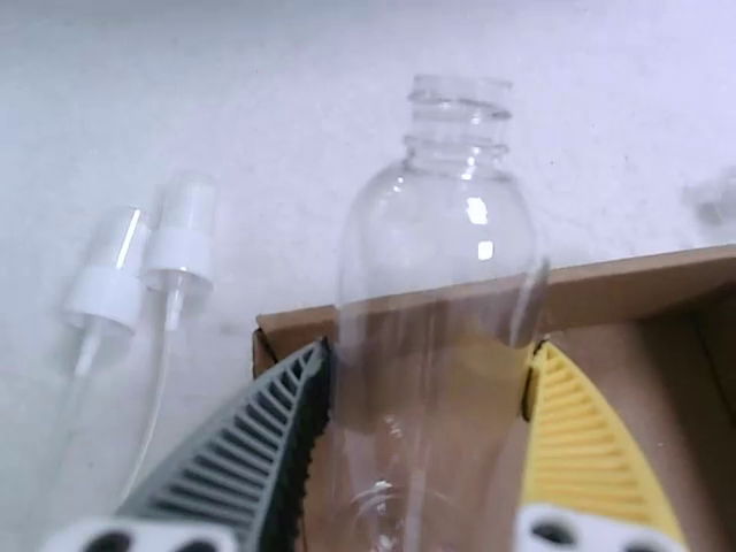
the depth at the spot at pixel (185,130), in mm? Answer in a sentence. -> The estimated depth of the spot at pixel (185,130) from the camera is 229 mm.
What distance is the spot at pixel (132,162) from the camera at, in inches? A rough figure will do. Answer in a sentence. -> In camera coordinates, the spot at pixel (132,162) has a depth of 9 in.
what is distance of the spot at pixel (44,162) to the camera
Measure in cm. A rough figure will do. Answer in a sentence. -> Looking through the camera, the spot at pixel (44,162) is about 22 cm away.
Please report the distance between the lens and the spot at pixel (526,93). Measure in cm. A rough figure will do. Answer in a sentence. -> The camera sees the spot at pixel (526,93) at a depth of 25 cm.
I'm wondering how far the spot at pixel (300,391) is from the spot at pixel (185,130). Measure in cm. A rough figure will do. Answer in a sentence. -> From the spot at pixel (185,130) to the spot at pixel (300,391) it is 16 cm.
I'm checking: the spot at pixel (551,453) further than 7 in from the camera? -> No.
